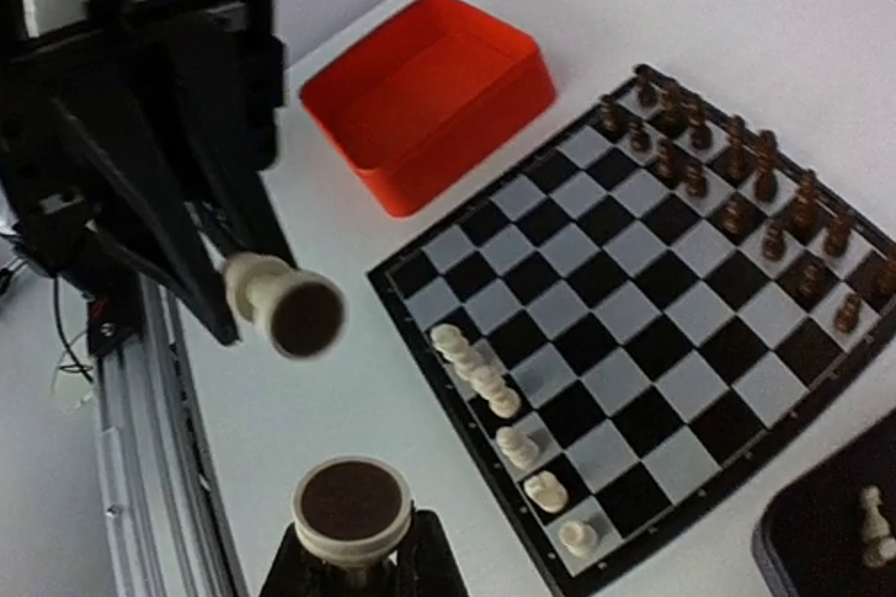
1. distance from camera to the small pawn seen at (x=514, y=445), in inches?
13 inches
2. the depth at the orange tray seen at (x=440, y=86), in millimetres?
579 millimetres
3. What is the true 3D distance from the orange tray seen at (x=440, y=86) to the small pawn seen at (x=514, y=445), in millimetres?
369 millimetres
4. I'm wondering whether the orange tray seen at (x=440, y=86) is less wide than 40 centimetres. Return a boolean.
True
